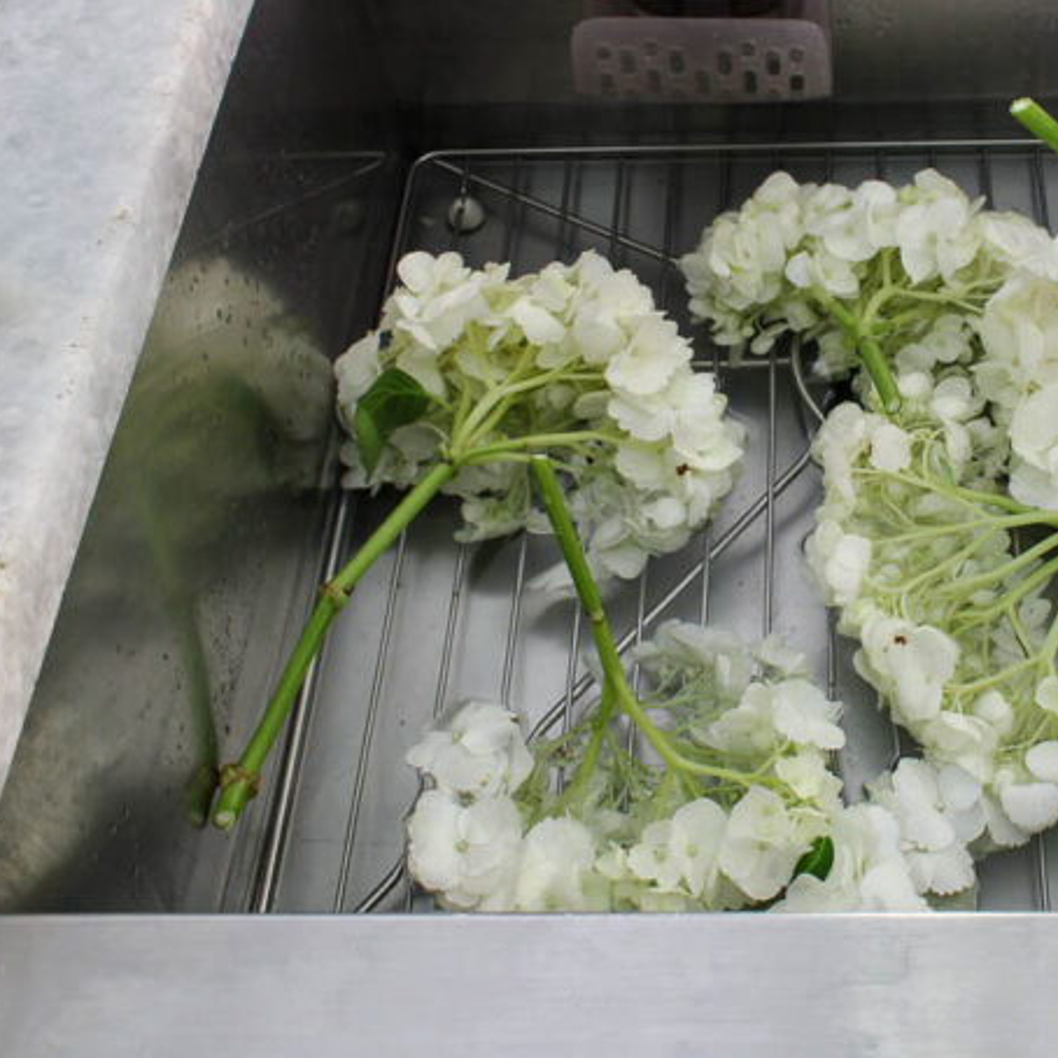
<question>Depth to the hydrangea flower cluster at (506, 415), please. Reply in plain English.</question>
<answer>Approximately 886 millimetres.</answer>
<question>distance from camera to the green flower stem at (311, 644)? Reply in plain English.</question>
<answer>Looks like 817 millimetres.</answer>
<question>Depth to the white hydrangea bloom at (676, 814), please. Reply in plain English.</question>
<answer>About 747 millimetres from the camera.</answer>
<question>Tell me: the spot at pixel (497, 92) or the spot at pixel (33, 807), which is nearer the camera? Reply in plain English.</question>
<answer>The spot at pixel (33, 807), it seems.</answer>
